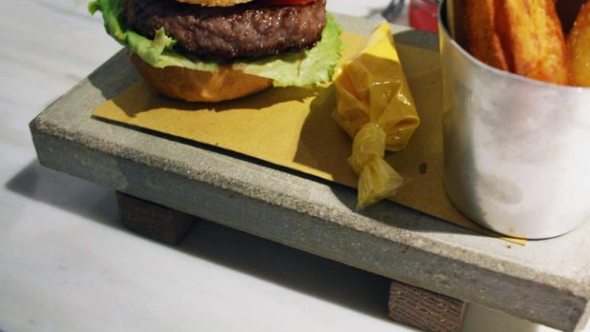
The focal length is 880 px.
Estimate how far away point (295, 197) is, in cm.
41.4
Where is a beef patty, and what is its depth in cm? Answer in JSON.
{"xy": [226, 26], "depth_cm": 44.8}
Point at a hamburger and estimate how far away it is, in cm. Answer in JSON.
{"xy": [223, 0], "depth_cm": 44.2}
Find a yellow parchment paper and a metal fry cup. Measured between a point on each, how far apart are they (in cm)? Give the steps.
Yellow parchment paper: at (306, 131), depth ≈ 45.4 cm
Metal fry cup: at (535, 136), depth ≈ 35.9 cm
Difference across the image ≈ 9.8 cm
Depth difference = 45.4 − 35.9 = 9.5 cm
Straight-line distance = √(difference across the image² + depth difference²) = √(9.8² + 9.5²) = 13.6 cm
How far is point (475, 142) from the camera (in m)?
0.377
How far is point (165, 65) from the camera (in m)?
0.444
